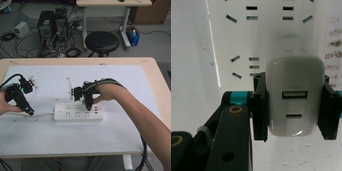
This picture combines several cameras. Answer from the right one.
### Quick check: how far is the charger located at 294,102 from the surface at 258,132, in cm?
approx 2.7cm

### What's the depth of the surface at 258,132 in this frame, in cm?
The surface at 258,132 sits about 8.9cm away.

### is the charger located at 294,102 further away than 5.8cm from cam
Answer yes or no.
yes

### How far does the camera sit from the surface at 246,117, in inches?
Depth: 2.7in.

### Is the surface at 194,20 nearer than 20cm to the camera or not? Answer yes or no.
yes

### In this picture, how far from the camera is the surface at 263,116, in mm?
Estimated at 85mm.

